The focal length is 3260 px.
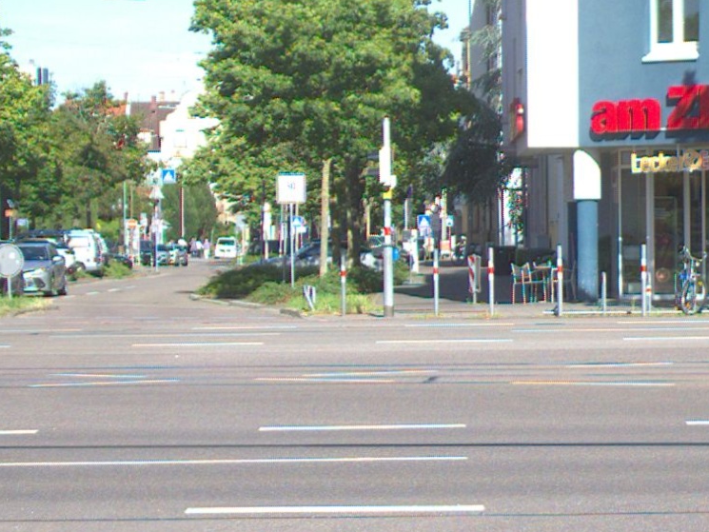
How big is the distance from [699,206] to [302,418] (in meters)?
40.7

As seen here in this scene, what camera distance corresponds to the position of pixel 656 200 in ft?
212

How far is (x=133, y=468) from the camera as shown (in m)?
20.0

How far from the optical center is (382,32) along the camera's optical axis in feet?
249

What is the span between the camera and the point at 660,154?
204ft

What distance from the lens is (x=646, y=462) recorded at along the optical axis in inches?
783

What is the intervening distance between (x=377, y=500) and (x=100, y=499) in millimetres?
1606

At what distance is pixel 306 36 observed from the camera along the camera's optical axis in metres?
75.9

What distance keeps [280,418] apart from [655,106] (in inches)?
1522

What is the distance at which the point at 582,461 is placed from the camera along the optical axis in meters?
20.1

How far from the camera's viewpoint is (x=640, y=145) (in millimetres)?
63962

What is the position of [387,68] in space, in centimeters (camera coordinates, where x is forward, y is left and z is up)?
(7861, -81, 474)

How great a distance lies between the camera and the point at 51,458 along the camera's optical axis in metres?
20.8

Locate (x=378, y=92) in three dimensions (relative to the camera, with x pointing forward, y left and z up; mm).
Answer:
(76377, -558, 4017)

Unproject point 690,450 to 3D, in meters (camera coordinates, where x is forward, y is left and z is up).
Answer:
(20.60, -2.13, -1.16)
